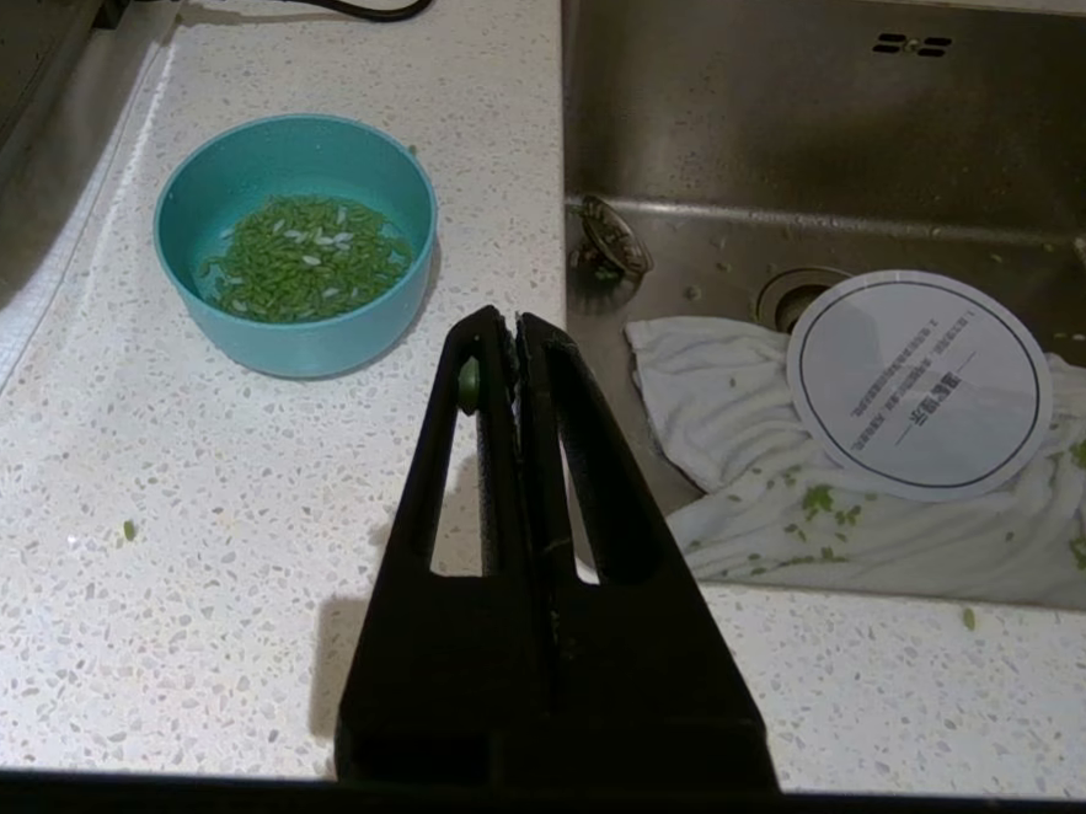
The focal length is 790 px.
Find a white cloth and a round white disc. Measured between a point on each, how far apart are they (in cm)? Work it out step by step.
White cloth: at (876, 505), depth ~ 53.7 cm
Round white disc: at (919, 384), depth ~ 56.8 cm
Gap in the image plane ~ 9.6 cm
Depth gap = 56.8 - 53.7 = 3.1 cm
Distance = sqrt(gap in the image plane**2 + depth gap**2) = sqrt(9.6**2 + 3.1**2) = 10.1 cm
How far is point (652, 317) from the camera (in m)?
0.633
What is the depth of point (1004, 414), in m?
0.555
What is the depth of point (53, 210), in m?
0.383
